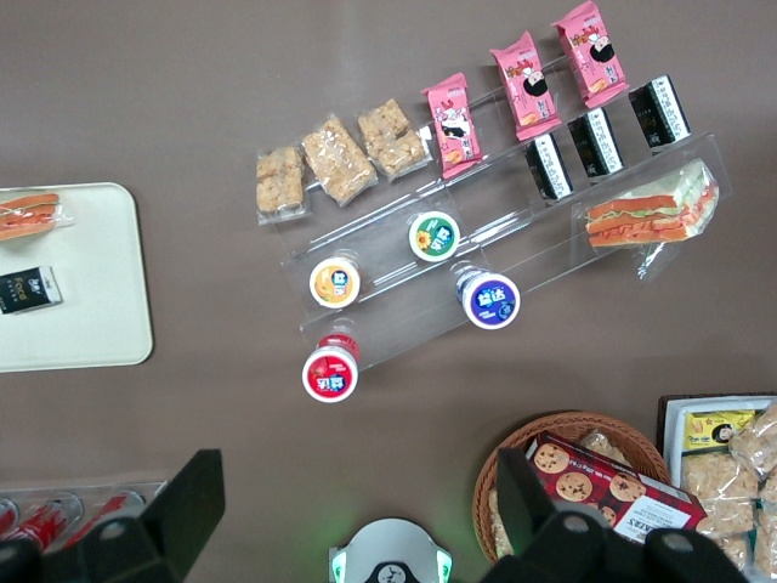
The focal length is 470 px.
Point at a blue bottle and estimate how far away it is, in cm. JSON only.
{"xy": [491, 299], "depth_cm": 45.9}
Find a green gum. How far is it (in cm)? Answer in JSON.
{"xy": [435, 235], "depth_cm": 51.4}
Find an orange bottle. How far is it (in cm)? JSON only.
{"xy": [334, 281], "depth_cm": 51.7}
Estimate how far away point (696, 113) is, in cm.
66.0
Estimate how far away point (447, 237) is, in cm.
51.5
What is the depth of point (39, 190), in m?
0.660
